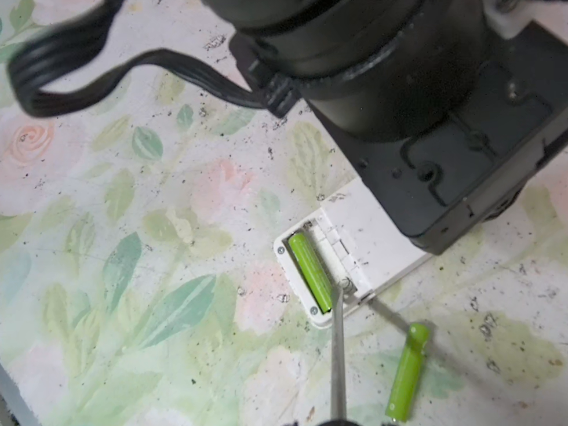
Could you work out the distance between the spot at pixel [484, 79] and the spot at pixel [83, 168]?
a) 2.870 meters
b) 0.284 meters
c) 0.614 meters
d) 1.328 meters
b)
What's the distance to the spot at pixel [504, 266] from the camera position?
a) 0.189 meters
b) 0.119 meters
a)
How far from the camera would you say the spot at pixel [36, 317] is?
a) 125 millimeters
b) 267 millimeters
b)
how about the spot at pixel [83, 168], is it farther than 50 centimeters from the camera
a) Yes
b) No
b)
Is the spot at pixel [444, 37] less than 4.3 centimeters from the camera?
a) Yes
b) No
b)
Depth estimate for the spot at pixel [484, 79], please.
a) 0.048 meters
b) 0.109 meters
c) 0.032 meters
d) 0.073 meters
b)
